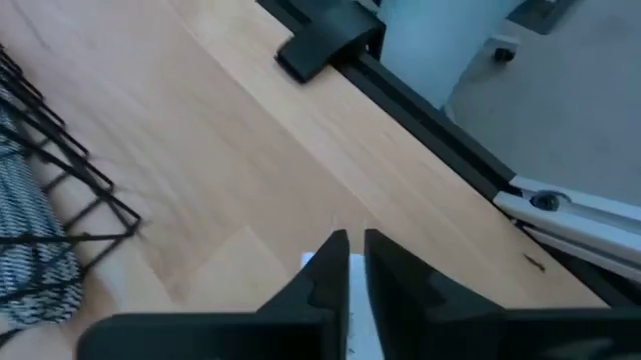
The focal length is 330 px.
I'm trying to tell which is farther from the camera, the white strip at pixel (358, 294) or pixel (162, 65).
pixel (162, 65)
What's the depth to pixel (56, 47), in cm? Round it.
20
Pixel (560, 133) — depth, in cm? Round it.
98
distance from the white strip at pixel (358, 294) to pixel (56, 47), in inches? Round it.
9
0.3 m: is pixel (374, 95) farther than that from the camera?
no
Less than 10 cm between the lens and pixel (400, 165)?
no
